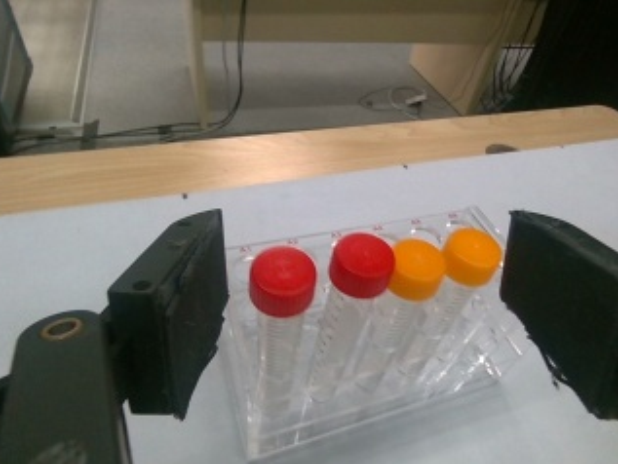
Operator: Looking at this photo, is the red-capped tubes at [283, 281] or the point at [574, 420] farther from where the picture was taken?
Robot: The point at [574, 420].
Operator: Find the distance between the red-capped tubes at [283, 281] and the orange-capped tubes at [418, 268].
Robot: 48 mm.
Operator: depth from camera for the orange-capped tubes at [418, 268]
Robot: 144 mm.
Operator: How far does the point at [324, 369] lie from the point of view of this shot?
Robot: 170 mm.
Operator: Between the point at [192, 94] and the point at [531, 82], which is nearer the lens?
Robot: The point at [531, 82].
